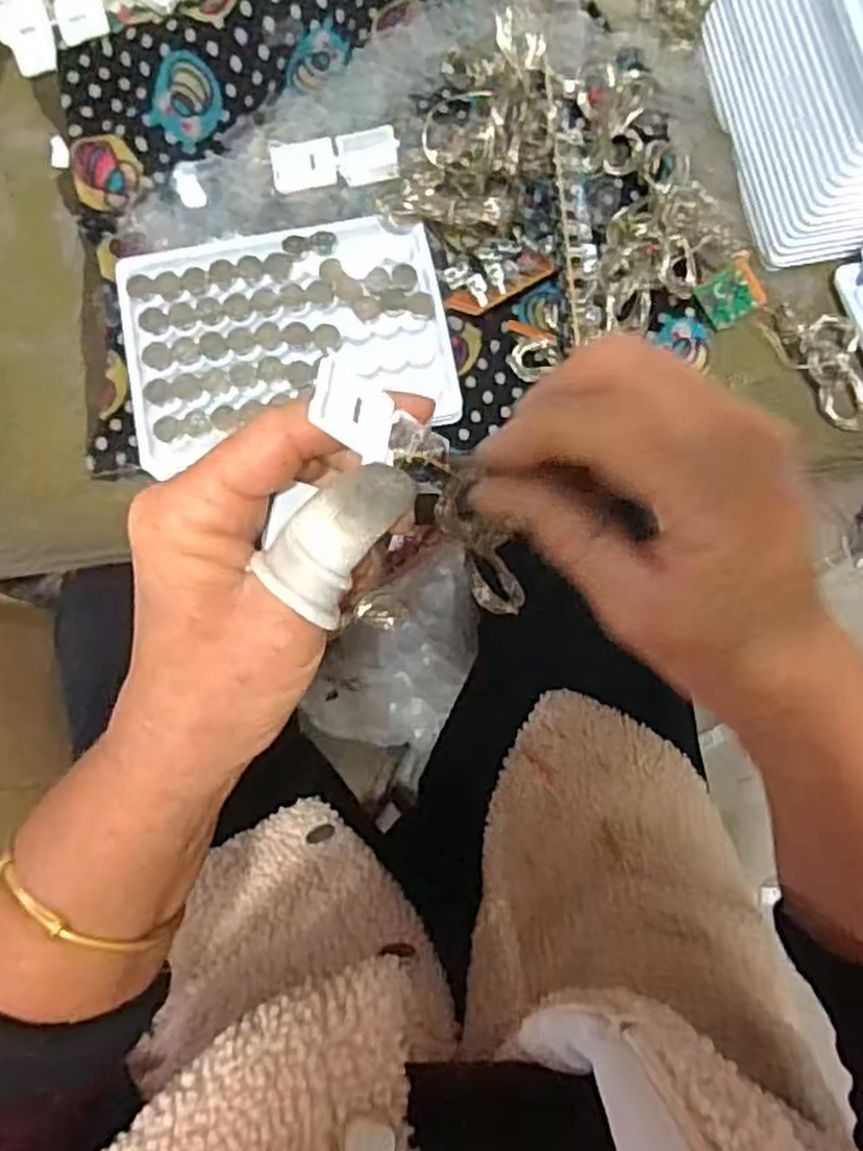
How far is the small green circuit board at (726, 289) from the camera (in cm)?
34.5
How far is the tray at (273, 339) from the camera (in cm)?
33.5
